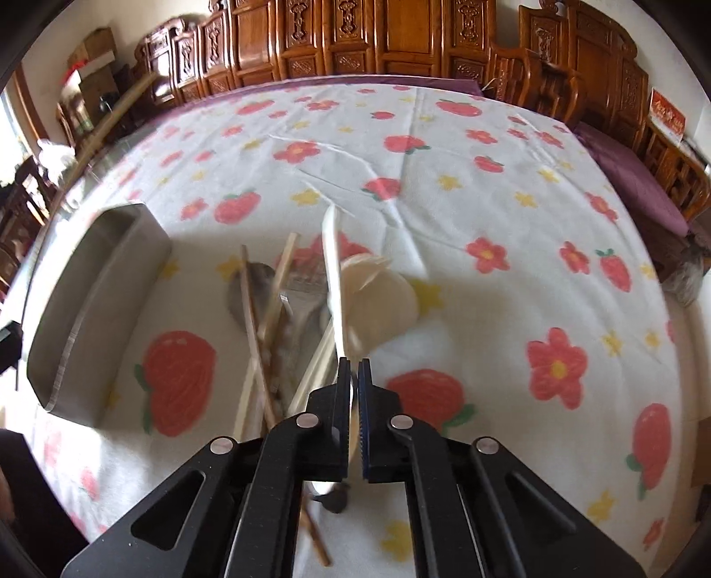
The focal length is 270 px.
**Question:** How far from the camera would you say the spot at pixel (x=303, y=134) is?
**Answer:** The depth is 31.4 centimetres.

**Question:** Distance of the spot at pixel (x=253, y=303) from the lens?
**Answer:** That's 17.1 centimetres.

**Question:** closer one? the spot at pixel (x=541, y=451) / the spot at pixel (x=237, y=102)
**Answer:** The spot at pixel (x=541, y=451) is the nearer one.

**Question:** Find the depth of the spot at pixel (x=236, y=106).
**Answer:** Estimated at 44.7 centimetres.

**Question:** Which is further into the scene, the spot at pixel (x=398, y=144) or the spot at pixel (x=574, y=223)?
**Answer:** The spot at pixel (x=398, y=144).

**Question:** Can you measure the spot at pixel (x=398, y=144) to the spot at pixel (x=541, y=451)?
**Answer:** approx 32.4 centimetres

